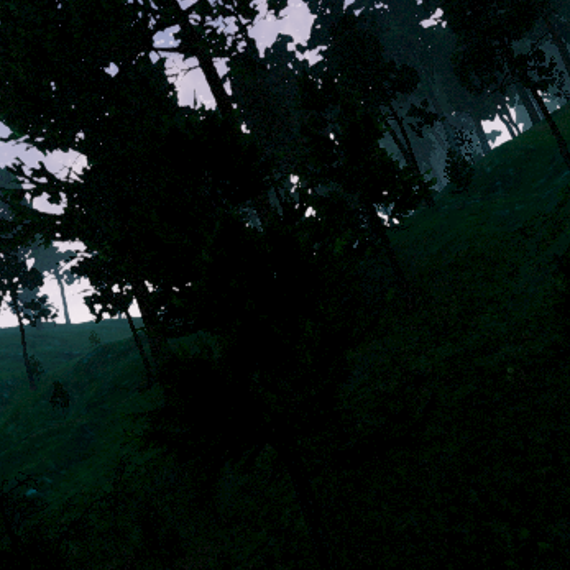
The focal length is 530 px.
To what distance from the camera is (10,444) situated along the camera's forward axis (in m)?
60.6

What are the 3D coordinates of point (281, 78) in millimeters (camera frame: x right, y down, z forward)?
(-356, -31430, 77396)

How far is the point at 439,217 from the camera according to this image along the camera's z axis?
153ft

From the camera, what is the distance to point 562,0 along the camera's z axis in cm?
7358

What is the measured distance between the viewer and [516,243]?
3299 centimetres

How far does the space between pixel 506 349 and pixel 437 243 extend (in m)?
22.2

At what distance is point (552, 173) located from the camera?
53.2m

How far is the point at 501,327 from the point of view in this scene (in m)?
24.9

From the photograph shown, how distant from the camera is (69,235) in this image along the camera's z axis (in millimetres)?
42078

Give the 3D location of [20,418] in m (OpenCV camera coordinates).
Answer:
(-31.33, 15.55, 64.07)

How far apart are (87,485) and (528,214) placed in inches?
1390

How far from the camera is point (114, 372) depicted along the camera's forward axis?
2637 inches

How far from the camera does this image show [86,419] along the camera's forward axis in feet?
161

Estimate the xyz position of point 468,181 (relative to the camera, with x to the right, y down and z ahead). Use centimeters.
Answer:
(1982, -1127, 5548)

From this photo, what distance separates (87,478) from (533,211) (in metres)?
36.2

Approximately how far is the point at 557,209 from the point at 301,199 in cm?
2365
